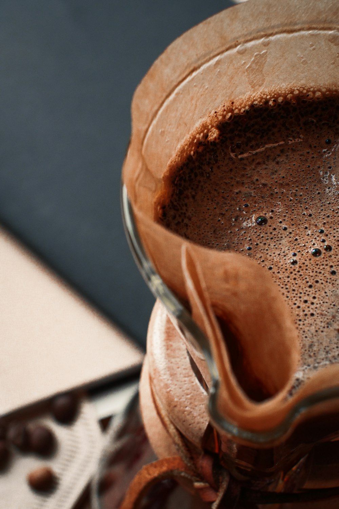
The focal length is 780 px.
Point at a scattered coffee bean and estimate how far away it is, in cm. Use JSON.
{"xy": [65, 408], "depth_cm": 26.4}
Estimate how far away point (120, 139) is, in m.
0.292
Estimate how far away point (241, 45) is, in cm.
17.2
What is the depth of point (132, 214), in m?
0.147
